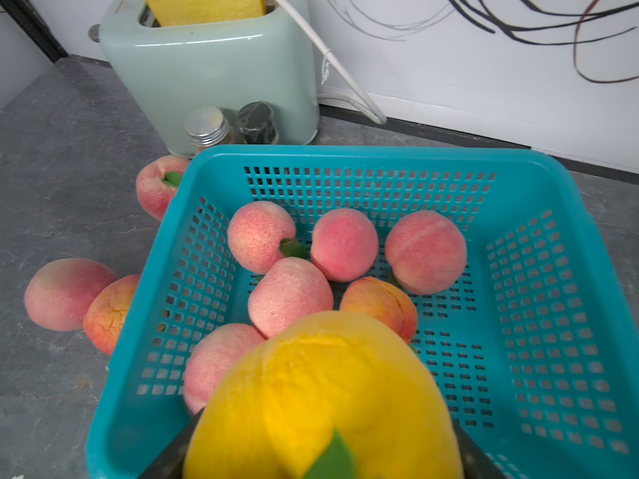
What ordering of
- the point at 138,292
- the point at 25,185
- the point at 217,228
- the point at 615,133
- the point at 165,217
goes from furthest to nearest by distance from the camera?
1. the point at 25,185
2. the point at 615,133
3. the point at 217,228
4. the point at 165,217
5. the point at 138,292

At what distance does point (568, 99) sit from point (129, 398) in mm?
563

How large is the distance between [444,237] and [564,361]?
0.12 metres

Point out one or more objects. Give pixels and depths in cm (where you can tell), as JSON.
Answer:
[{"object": "green leaf", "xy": [333, 461]}, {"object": "teal basket", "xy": [360, 155], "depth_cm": 25.3}]

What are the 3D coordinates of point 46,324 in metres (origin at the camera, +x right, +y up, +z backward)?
(-0.273, -0.079, -0.269)

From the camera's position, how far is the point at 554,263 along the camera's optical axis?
0.731ft

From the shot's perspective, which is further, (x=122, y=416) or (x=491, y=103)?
(x=491, y=103)

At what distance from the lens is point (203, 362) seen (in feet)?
0.70

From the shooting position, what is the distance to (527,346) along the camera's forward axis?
0.24 m

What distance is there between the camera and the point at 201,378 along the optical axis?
206mm

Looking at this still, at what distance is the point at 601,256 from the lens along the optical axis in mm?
197

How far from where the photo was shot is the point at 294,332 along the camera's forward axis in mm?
78

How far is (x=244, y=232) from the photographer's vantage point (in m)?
0.27

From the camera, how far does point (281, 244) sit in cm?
27.5

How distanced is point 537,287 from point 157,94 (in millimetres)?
434

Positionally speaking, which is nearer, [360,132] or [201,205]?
[201,205]

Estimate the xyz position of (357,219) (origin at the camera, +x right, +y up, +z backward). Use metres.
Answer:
(0.038, 0.019, -0.264)

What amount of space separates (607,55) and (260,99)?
40.8 centimetres
